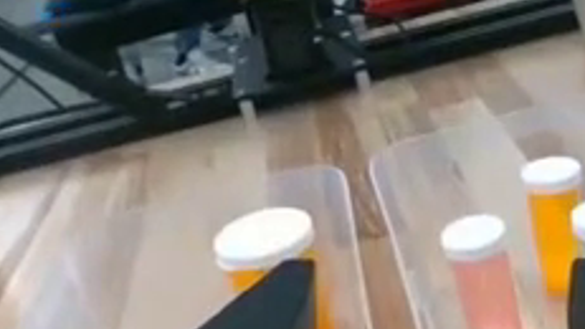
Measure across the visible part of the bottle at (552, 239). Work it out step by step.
True size ~ 6.5 cm
Edges: (552, 158), (552, 294)
Size in pixels = 294 - 158 = 136 px
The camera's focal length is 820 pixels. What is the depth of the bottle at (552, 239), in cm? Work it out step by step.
Distance = focal length * true size / size in pixels = 820 * 6.5 / 136 = 39.2 cm
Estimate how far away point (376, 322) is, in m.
0.389
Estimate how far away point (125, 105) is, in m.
0.742
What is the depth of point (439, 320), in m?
0.382
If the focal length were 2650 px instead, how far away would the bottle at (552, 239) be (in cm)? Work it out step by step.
Distance = focal length * true size / size in pixels = 2650 * 6.5 / 136 = 126.7 cm
